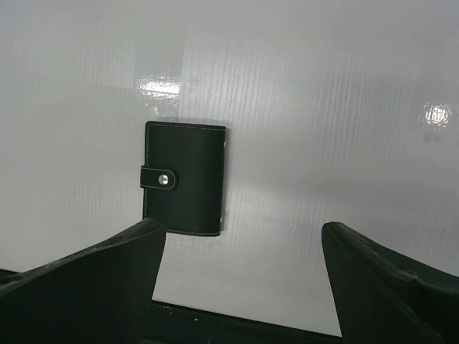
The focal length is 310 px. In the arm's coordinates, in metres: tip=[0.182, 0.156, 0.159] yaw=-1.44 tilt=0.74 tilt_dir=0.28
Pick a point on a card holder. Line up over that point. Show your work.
Card holder: pixel (186, 179)
Where the gripper would land: (268, 185)
Offset right in the image ~ -0.074 m
Offset up in the image ~ 0.007 m
Image right, in the arm's axes = (cos(yaw), sin(yaw)) = (cos(-1.44), sin(-1.44)) = (0.130, -0.991)
Image up, in the arm's axes = (-sin(yaw), cos(yaw)) = (0.991, 0.130)
Move = offset right * image right + offset up * image up = -0.074 * (0.130, -0.991) + 0.007 * (0.991, 0.130) = (-0.003, 0.074) m
New position = tip + move = (0.182, 0.156) + (-0.003, 0.074) = (0.179, 0.230) m
Length of the move = sqrt((-0.003)**2 + 0.074**2) = 0.074 m
Lined up already (within 0.02 m)? 0.074 >= 0.02, so no
